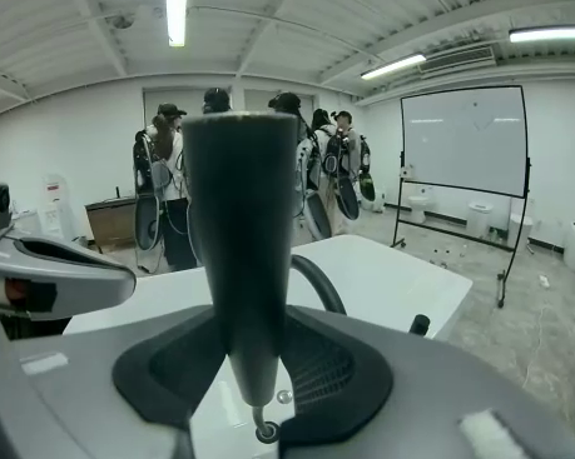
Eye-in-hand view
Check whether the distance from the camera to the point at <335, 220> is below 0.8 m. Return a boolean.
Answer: False
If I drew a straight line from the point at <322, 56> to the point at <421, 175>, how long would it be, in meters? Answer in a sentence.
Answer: A straight line from the point at <322, 56> to the point at <421, 175> would be 2.48 m long.
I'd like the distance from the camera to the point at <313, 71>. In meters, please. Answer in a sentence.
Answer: From where the picture was taken, the point at <313, 71> is about 2.93 m away.
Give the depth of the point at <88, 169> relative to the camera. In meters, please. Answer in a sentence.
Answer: The point at <88, 169> lies at roughly 1.80 m from the camera.
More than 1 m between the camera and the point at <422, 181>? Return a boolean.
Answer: True
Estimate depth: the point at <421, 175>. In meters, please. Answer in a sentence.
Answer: The point at <421, 175> sits 1.67 m from the camera.
